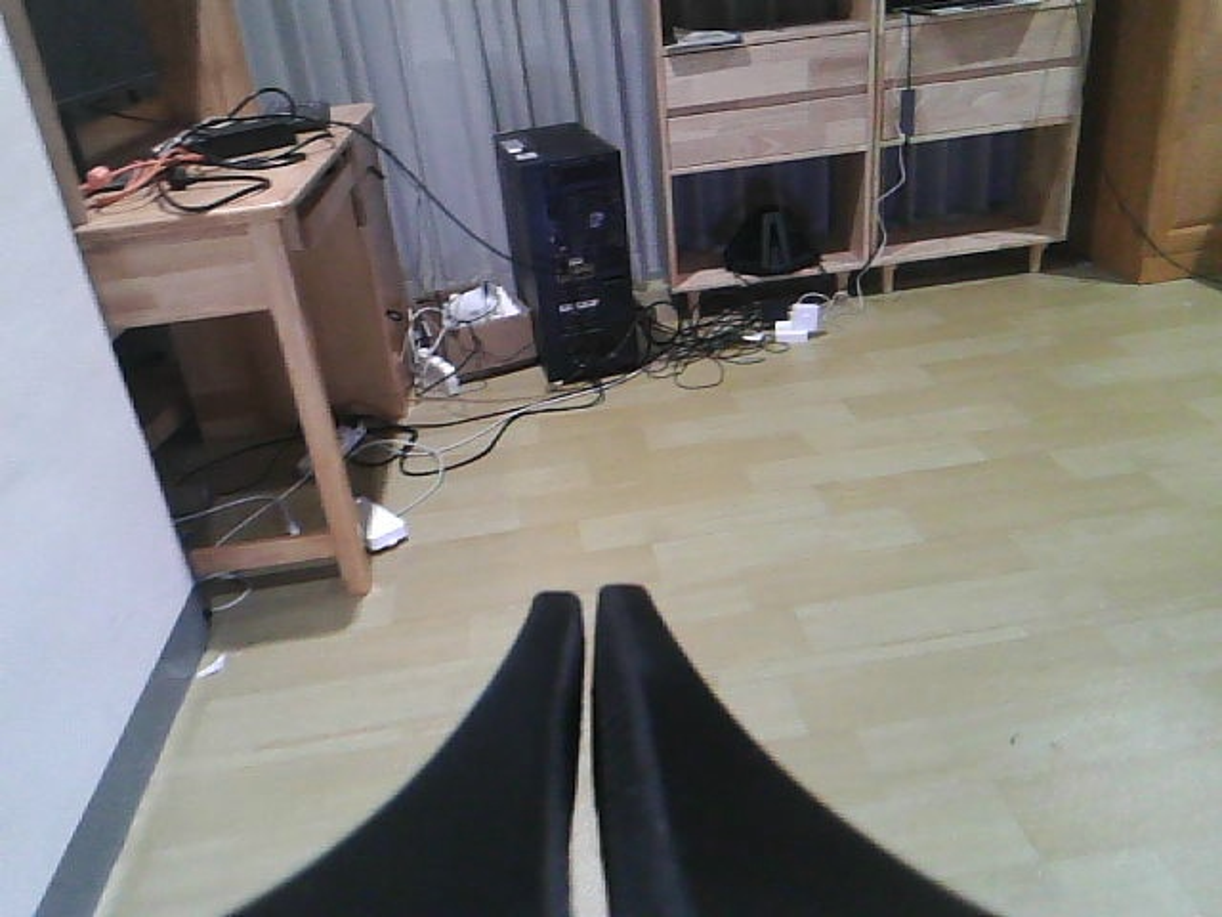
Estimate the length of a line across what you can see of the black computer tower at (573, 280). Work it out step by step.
True size ≈ 70.2 cm
Edges: (554, 125), (586, 379)
Apparent size = √((586 − 554)² + (379 − 125)²) = 256 px
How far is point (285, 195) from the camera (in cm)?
151.8
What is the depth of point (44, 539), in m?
1.208
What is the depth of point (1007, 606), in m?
1.526
